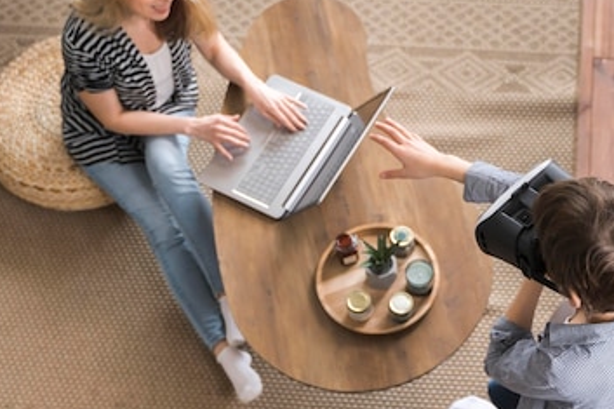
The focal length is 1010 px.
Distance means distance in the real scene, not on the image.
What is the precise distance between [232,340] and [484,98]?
1.12 metres

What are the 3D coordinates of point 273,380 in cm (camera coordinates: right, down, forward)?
(-9, 48, 277)

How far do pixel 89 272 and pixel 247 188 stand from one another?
0.80 metres

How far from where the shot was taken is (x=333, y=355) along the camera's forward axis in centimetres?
222

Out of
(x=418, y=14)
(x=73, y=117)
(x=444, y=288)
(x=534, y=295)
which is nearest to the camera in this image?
(x=534, y=295)

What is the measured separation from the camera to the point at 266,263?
92.1 inches

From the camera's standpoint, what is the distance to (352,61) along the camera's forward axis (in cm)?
258

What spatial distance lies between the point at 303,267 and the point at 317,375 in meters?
0.26

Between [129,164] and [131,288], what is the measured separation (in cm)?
40

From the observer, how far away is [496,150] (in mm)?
3056

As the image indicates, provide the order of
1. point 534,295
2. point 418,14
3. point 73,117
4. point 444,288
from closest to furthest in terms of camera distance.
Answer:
point 534,295 < point 444,288 < point 73,117 < point 418,14

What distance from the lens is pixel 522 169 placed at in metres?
3.02

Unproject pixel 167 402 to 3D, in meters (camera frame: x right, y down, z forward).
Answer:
(-0.38, 0.54, 2.77)

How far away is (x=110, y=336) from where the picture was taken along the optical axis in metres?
2.88

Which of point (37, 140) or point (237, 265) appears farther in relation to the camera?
point (37, 140)

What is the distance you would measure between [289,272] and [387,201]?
291 millimetres

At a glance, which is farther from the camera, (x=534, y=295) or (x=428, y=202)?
(x=428, y=202)

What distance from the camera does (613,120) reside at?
307cm

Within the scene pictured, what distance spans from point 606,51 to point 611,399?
5.64 feet

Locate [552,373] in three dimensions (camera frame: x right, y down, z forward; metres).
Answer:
(0.42, 0.29, 1.69)

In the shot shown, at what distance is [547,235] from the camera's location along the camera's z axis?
5.30 ft

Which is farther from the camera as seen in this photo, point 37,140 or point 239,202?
point 37,140

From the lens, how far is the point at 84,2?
2406 mm
